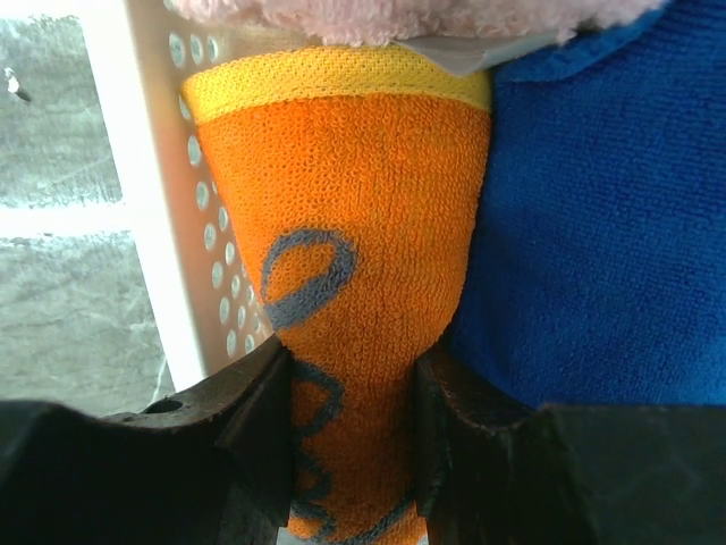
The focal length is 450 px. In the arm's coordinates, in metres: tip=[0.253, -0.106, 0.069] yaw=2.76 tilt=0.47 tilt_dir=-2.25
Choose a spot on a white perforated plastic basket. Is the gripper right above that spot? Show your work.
White perforated plastic basket: pixel (144, 48)
Spot straight below the gripper: (356, 325)
Gap right in the picture ≈ -0.043 m
Gap up in the picture ≈ 0.082 m
Picture right, in the arm's axes = (cos(yaw), sin(yaw)) = (cos(2.76), sin(2.76)) = (-0.928, 0.372)
Picture up, in the arm's axes = (-sin(yaw), cos(yaw)) = (-0.372, -0.928)
Move = gap right · picture right + gap up · picture up = -0.043 · (-0.928, 0.372) + 0.082 · (-0.372, -0.928) = (0.009, -0.092) m
New position = tip + move = (0.253, -0.106) + (0.009, -0.092) = (0.262, -0.198) m
Distance to move = √(0.009² + (-0.092)²) = 0.092 m
Lined up (within 0.02 m)? 0.092 ≥ 0.02, so no
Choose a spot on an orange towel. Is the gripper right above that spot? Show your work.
Orange towel: pixel (346, 153)
Spot straight below the gripper: (356, 325)
Gap right in the picture ≈ -0.005 m
Gap up in the picture ≈ 0.063 m
Picture right, in the arm's axes = (cos(yaw), sin(yaw)) = (cos(2.76), sin(2.76)) = (-0.928, 0.372)
Picture up, in the arm's axes = (-sin(yaw), cos(yaw)) = (-0.372, -0.928)
Move = gap right · picture right + gap up · picture up = -0.005 · (-0.928, 0.372) + 0.063 · (-0.372, -0.928) = (-0.019, -0.060) m
New position = tip + move = (0.253, -0.106) + (-0.019, -0.060) = (0.234, -0.166) m
Distance to move = √((-0.019)² + (-0.060)²) = 0.063 m
Lined up (within 0.02 m)? 0.063 ≥ 0.02, so no
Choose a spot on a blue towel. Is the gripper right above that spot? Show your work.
Blue towel: pixel (593, 300)
Spot straight below the gripper: (356, 325)
Gap right in the picture ≈ 0.046 m
Gap up in the picture ≈ 0.033 m
Picture right, in the arm's axes = (cos(yaw), sin(yaw)) = (cos(2.76), sin(2.76)) = (-0.928, 0.372)
Picture up, in the arm's axes = (-sin(yaw), cos(yaw)) = (-0.372, -0.928)
Move = gap right · picture right + gap up · picture up = 0.046 · (-0.928, 0.372) + 0.033 · (-0.372, -0.928) = (-0.055, -0.014) m
New position = tip + move = (0.253, -0.106) + (-0.055, -0.014) = (0.198, -0.120) m
Distance to move = √((-0.055)² + (-0.014)²) = 0.057 m
Lined up (within 0.02 m)? 0.057 ≥ 0.02, so no
